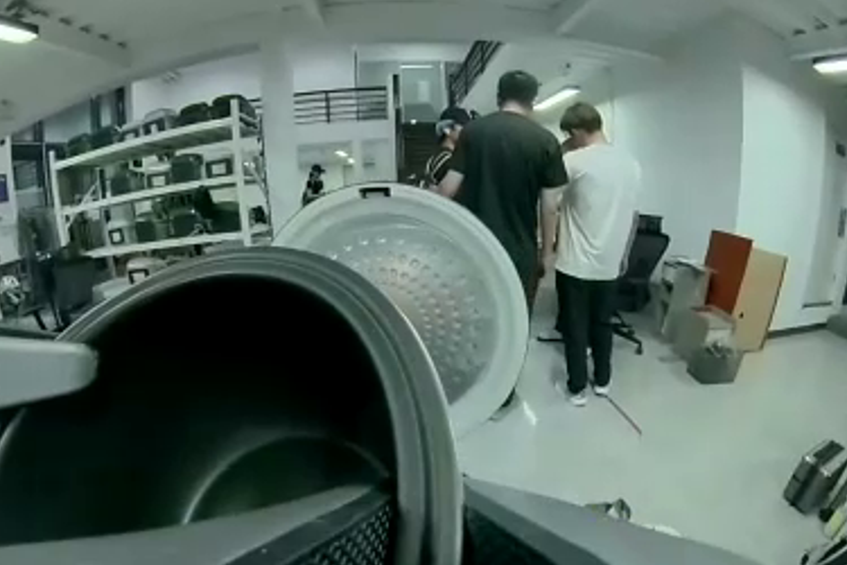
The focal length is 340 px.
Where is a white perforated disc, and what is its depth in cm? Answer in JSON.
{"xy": [441, 281], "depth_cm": 30.5}
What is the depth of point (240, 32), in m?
2.19
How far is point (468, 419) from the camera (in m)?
0.33
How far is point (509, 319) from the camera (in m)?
0.30
